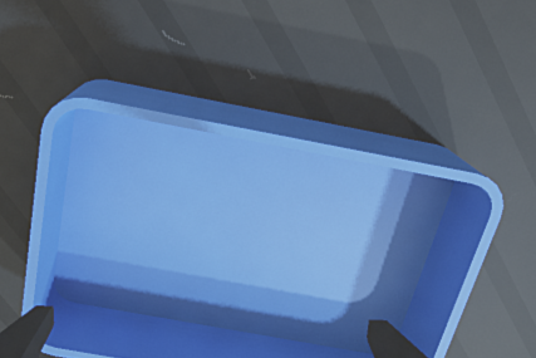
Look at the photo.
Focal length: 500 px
<question>lateral/vertical alignment correction for pixel 198,199
Use a full sentence.</question>
<answer>The end effector points straight at pixel 198,199 after shifting 0.6 centimeters to the left and 0.7 centimeters up.</answer>
<question>Camera view: the tray @ 247,241 left or right of the gripper? Tell me briefly.</question>
<answer>Measured against the claw, the tray @ 247,241 lies right.</answer>
<question>is pixel 511,221 on the gripper's right side
Return a boolean.</question>
<answer>true</answer>
<question>what's the forward distance to the tray @ 247,241 from the fingertips along the approach axis
Use a full sentence.</question>
<answer>The remaining forward travel before the fingers are even with the tray @ 247,241 is 6.6 centimeters.</answer>
